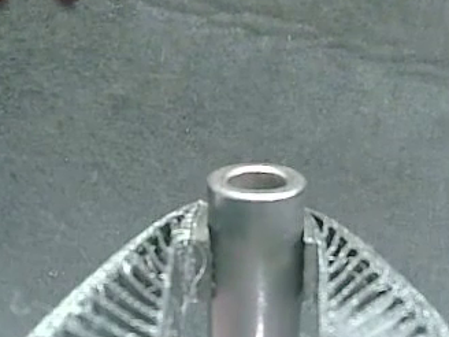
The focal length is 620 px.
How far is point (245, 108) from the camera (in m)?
0.284
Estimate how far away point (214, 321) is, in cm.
12.9
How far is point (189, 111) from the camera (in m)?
0.282
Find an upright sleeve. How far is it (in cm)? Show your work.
Location: (256, 277)
Opposite edges: (211, 267), (304, 267)
Size in the image = 304 - 211 = 93 px
Physical size ≈ 1.9 cm
Depth = focal length × physical size / size in the image = 620 × 1.9 / 93 = 12.7 cm
